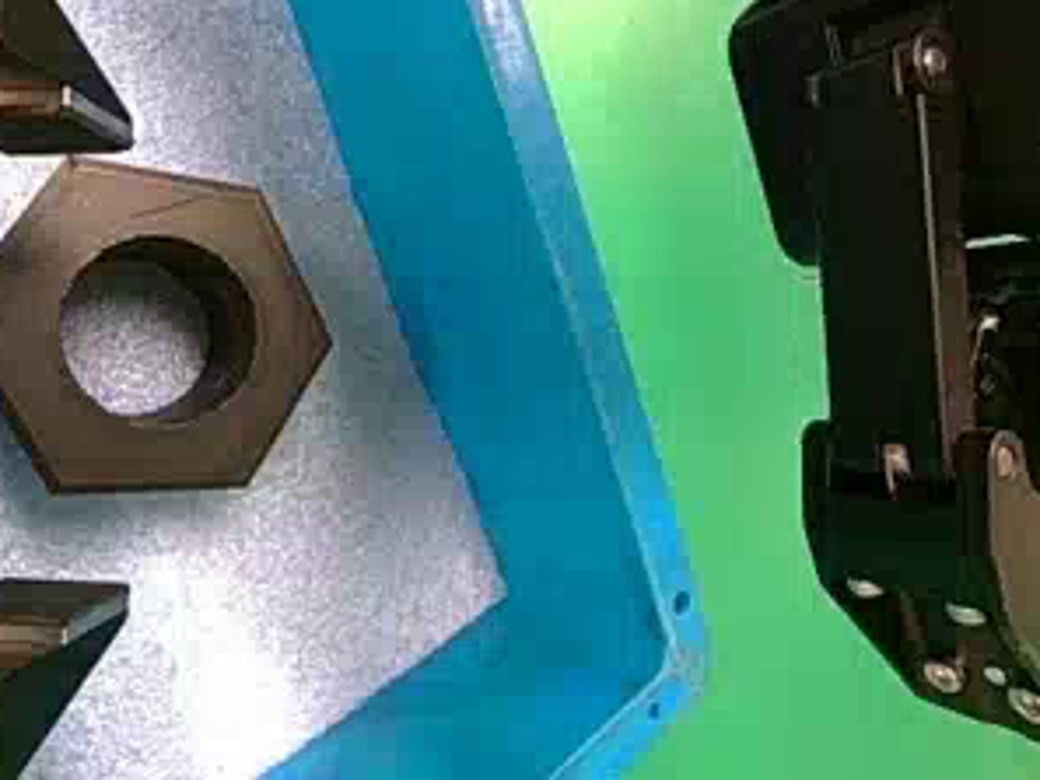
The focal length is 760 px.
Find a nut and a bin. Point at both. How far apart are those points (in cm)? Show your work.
Nut: at (274, 337), depth ≈ 22.0 cm
Bin: at (548, 292), depth ≈ 23.5 cm
Difference across the image ≈ 8.2 cm
Depth difference = 23.5 − 22.0 = 1.5 cm
Straight-line distance = √(difference across the image² + depth difference²) = √(8.2² + 1.5²) = 8.3 cm
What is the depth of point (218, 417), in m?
0.210
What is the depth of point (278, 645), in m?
0.262
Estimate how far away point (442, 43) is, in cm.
22.9
